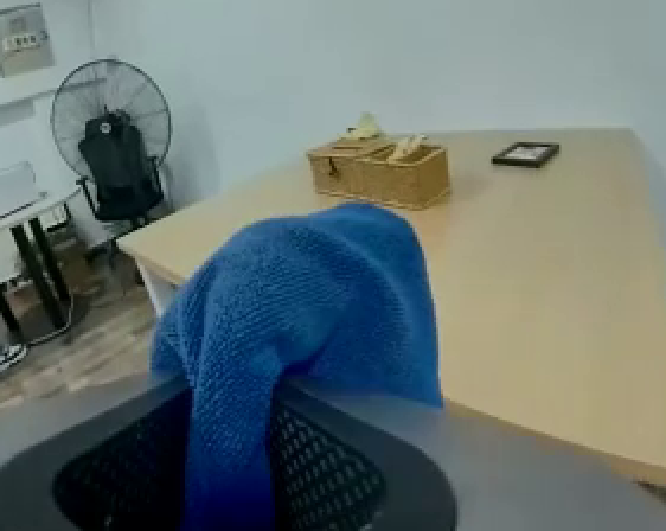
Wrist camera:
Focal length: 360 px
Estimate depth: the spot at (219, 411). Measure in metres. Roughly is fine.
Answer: 0.1 m
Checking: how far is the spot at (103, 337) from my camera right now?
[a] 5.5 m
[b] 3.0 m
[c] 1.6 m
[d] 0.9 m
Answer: c
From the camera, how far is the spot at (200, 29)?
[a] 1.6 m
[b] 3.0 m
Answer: a
